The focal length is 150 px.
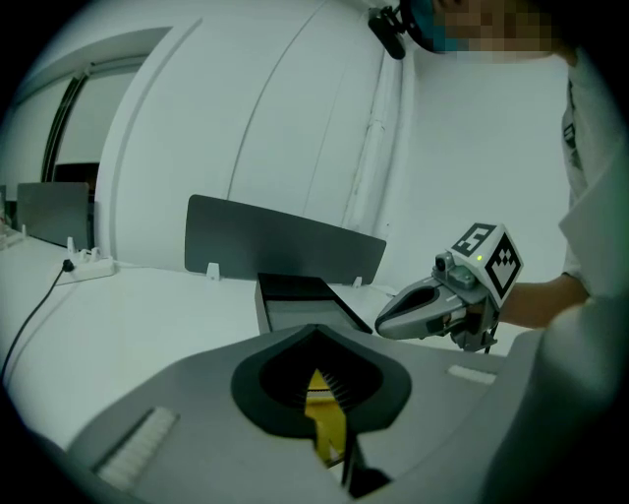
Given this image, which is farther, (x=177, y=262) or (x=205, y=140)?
(x=177, y=262)

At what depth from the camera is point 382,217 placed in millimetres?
725

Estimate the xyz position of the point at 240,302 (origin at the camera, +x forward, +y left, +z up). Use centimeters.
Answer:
(36.4, 20.1, -14.0)

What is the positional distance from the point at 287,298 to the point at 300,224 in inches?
9.93

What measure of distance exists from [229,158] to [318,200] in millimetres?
390

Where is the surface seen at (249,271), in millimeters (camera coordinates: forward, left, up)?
(472, 221, -68)

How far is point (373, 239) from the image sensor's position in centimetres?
65.1

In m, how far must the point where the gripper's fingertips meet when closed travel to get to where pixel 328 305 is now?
0.271

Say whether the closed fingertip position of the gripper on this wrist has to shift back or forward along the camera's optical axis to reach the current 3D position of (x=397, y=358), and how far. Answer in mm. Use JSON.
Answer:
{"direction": "back", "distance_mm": 59}

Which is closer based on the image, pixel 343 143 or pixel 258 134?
pixel 258 134

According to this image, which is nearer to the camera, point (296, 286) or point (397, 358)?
point (397, 358)

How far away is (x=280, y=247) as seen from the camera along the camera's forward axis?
488 mm

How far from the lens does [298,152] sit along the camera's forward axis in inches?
20.94

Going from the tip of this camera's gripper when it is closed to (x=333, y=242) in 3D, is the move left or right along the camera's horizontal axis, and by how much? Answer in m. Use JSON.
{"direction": "right", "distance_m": 0.065}

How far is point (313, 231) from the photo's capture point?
518 millimetres

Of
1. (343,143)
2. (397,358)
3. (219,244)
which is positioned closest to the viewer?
(397,358)

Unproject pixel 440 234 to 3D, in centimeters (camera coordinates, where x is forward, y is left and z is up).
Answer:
(66.9, -69.2, 8.9)

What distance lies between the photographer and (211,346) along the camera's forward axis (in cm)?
21.3

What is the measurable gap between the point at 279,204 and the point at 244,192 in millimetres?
142

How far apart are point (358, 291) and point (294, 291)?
1.300 ft

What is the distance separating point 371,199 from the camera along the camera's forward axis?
0.746 meters

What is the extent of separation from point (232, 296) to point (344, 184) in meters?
0.642

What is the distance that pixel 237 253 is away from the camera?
436mm

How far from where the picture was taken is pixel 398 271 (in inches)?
33.49

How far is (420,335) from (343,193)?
649 mm

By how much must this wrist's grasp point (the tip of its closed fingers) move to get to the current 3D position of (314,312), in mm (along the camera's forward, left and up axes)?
(213, 8, -87)

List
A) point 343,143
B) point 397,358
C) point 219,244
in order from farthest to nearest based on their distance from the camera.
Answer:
point 343,143 > point 219,244 > point 397,358
